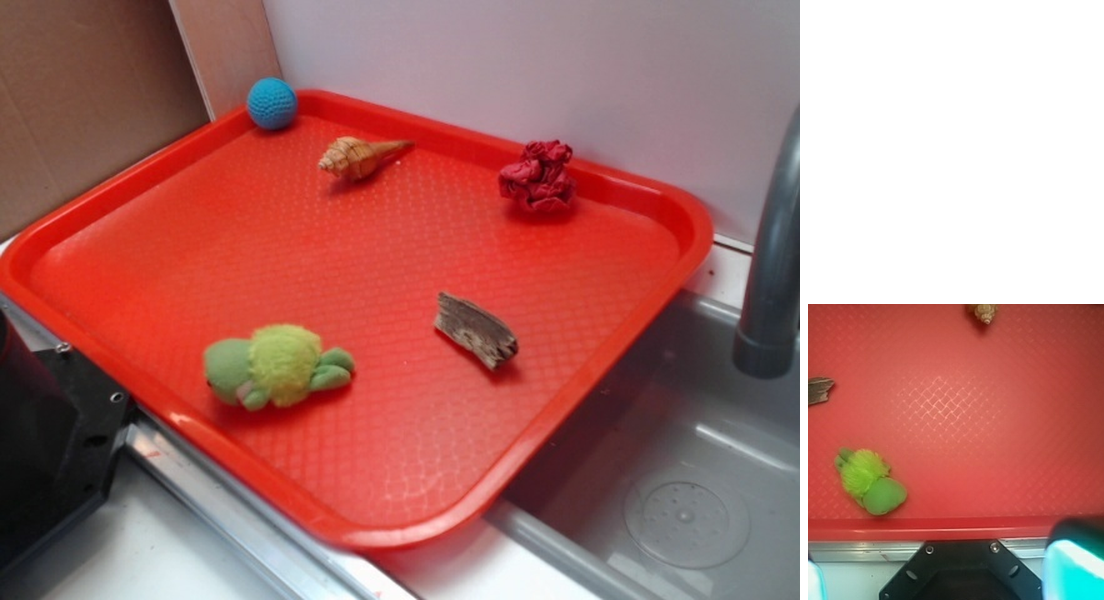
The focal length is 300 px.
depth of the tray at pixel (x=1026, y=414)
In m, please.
Maybe 0.319 m.
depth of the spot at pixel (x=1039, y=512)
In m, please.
Maybe 0.311 m.
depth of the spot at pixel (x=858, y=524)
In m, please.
Maybe 0.289 m.
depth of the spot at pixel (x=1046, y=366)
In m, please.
Maybe 0.326 m.
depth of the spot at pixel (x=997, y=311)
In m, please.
Maybe 0.328 m.
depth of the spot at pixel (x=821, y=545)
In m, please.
Maybe 0.292 m.
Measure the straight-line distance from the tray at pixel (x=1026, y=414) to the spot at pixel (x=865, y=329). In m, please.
I'd say 0.193 m.
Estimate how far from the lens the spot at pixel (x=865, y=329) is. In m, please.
It's 0.317 m away.
